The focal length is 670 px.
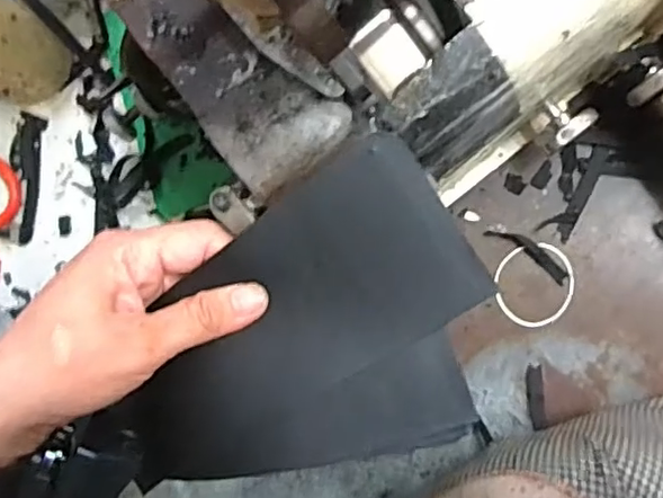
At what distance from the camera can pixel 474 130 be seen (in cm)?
32.7

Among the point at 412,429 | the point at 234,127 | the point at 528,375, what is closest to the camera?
the point at 412,429

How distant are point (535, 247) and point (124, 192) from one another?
0.282m

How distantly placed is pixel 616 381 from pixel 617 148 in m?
0.149

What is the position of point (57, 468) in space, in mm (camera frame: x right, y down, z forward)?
(-120, 96, 302)

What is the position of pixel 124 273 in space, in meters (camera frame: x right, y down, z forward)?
(-0.086, 0.010, 0.285)

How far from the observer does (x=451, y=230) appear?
11.39 inches

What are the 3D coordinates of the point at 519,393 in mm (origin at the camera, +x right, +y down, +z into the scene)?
(124, 95, 437)

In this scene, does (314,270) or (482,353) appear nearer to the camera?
(314,270)

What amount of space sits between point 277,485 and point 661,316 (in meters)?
0.279

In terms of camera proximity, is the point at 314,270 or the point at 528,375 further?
the point at 528,375

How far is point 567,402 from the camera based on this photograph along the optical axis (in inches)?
16.87

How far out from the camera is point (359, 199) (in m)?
0.290

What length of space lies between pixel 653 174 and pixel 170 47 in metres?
0.301

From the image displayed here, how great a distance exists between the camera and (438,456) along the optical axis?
44.8 centimetres

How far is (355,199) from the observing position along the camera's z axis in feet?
0.952

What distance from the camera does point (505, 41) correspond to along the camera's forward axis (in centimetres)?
30.5

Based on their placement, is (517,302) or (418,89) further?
(517,302)

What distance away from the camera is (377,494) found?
1.492ft

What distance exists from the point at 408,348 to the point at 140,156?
0.267 meters

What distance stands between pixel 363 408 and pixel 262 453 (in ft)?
0.170

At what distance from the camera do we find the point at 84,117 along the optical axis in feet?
1.575

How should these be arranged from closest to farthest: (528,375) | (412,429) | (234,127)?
1. (412,429)
2. (234,127)
3. (528,375)
